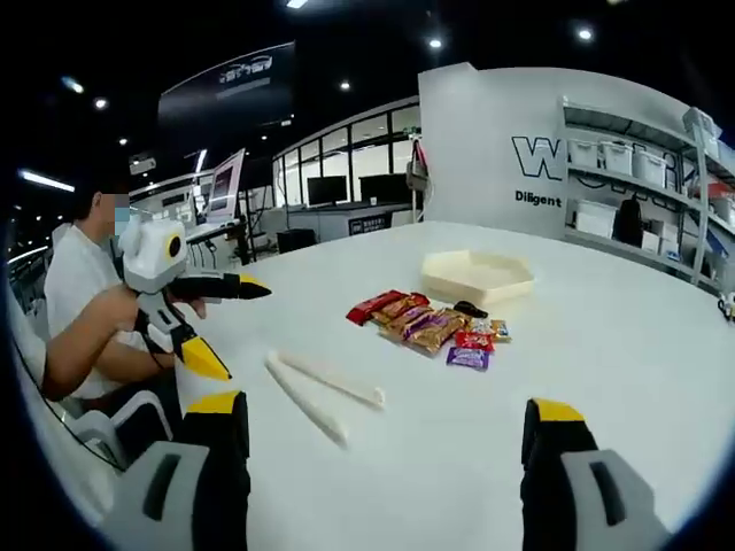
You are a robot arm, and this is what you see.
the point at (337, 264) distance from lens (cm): 55.6
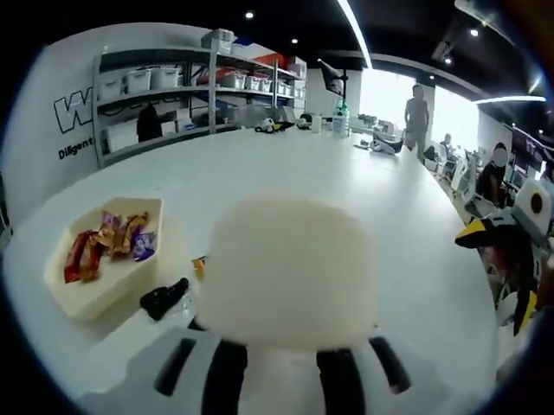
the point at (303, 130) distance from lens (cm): 122.6
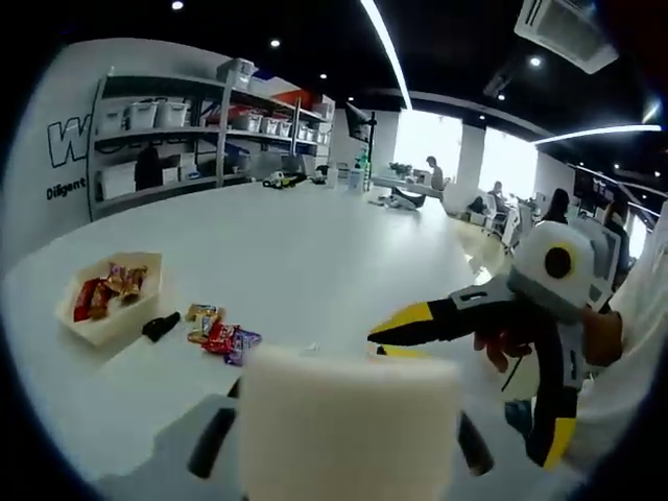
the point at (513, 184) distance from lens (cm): 405.0
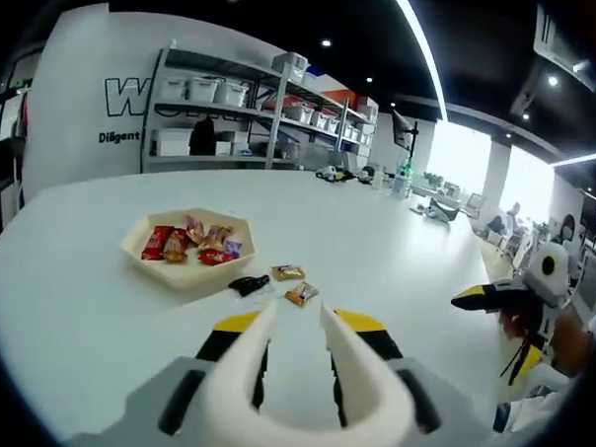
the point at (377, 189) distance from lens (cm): 126.6
